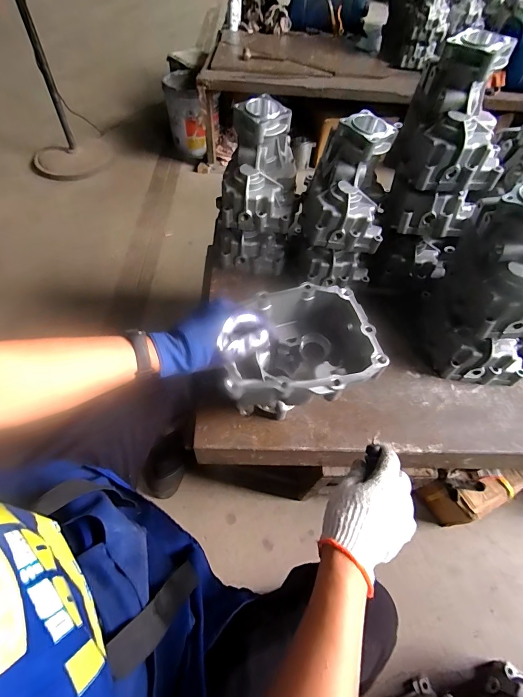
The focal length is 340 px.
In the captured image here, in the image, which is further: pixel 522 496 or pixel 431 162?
pixel 522 496

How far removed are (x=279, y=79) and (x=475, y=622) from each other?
208.2 centimetres

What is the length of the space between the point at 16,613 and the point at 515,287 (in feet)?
2.353

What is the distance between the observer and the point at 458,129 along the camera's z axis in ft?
2.021

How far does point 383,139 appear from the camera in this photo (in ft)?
2.113

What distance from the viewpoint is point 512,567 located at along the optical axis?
88.0cm

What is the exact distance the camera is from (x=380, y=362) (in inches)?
19.52

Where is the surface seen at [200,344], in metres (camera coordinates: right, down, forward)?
(-0.077, -0.005, 0.425)

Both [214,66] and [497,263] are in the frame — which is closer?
[497,263]

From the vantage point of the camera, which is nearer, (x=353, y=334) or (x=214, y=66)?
(x=353, y=334)

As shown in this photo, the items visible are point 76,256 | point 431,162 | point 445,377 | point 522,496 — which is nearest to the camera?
point 431,162

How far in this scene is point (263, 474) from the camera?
3.090 feet

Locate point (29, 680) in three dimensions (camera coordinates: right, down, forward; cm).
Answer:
(-12.5, 17.8, 18.5)

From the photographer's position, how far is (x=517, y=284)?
572 millimetres

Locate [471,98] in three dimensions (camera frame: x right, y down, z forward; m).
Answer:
(0.382, -0.456, 0.623)

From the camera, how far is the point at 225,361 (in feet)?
1.446

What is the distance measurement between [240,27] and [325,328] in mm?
2394

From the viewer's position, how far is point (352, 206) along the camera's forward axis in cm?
69.4

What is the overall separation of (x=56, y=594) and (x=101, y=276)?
1.512 m

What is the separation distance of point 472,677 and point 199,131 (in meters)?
2.304

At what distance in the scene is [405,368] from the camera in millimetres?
728

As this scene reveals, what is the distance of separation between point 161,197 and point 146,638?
1.805 metres

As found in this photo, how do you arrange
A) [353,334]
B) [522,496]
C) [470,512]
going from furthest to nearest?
[522,496] > [470,512] > [353,334]
